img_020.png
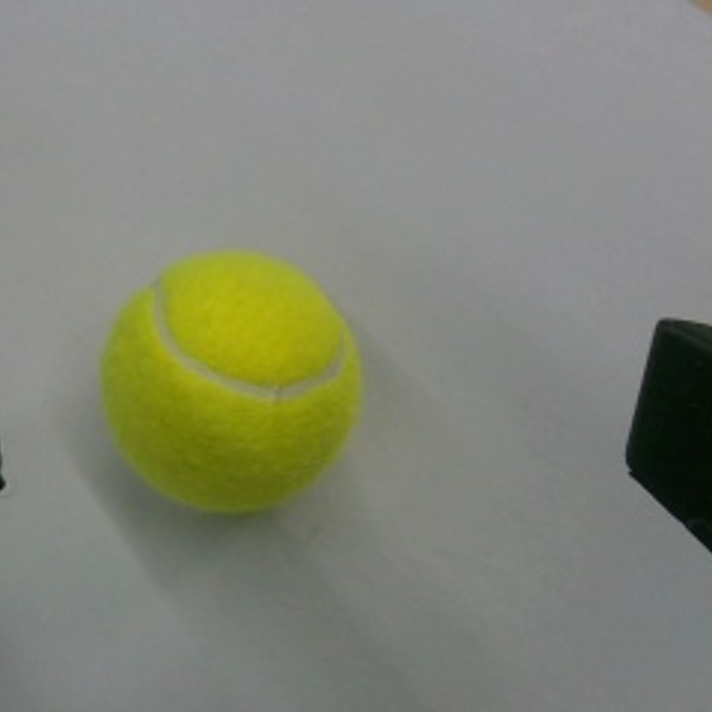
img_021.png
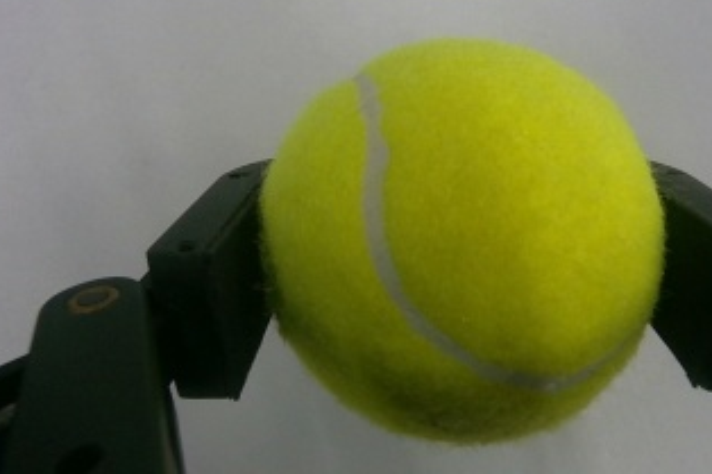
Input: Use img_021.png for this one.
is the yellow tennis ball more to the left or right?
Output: Right
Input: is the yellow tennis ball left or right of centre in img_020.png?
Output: Left
